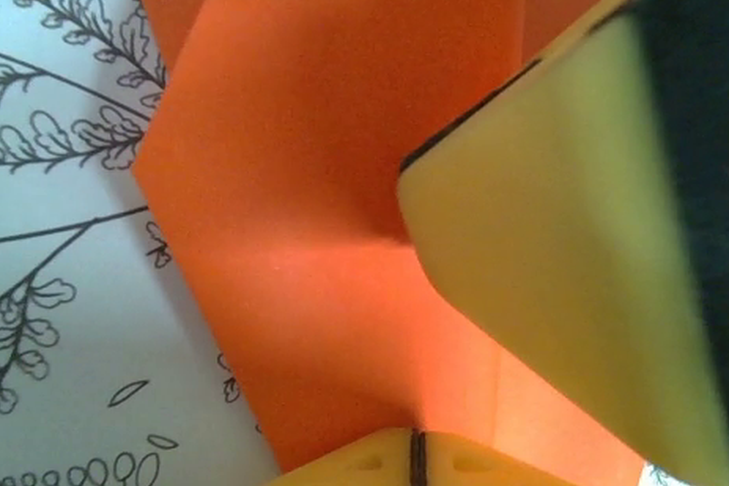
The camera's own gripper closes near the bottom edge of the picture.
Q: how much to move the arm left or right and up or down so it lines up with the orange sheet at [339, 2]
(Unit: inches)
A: left by 0.4 and up by 2.5
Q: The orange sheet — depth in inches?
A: 3.3
